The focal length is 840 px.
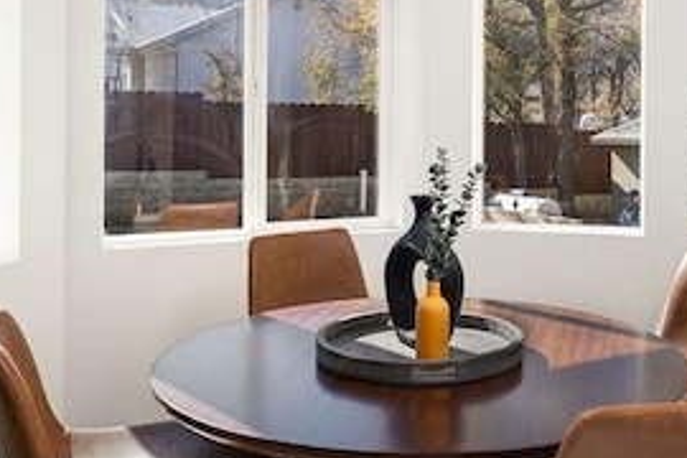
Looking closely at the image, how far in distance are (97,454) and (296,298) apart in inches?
38.4

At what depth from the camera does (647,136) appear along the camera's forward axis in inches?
132

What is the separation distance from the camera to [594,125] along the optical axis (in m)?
3.51

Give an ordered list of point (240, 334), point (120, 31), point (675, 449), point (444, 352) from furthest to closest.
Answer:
1. point (120, 31)
2. point (240, 334)
3. point (444, 352)
4. point (675, 449)

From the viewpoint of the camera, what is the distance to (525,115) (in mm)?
3584

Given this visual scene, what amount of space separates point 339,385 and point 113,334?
162 centimetres

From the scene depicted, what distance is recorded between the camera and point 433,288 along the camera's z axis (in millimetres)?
1936

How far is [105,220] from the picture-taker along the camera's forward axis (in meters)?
3.29

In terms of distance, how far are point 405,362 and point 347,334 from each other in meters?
0.37

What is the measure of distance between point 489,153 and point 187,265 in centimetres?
135

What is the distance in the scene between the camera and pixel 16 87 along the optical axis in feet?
9.44

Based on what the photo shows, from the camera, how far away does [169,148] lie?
336 centimetres

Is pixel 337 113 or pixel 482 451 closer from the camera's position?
pixel 482 451

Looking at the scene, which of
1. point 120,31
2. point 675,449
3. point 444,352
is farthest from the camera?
point 120,31

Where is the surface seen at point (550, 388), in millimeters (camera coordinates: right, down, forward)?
(438, 328, 1760)

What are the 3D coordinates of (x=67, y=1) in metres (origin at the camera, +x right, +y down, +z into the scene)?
(-0.98, -0.82, 3.05)

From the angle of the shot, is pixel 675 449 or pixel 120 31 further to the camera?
pixel 120 31

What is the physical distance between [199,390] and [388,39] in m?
2.24

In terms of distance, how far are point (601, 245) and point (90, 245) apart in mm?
1996

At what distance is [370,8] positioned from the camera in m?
3.64

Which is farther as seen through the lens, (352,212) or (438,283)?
(352,212)

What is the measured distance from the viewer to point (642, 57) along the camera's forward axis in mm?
3370

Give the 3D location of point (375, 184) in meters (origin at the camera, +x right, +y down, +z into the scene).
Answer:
(0.15, -0.20, 3.72)
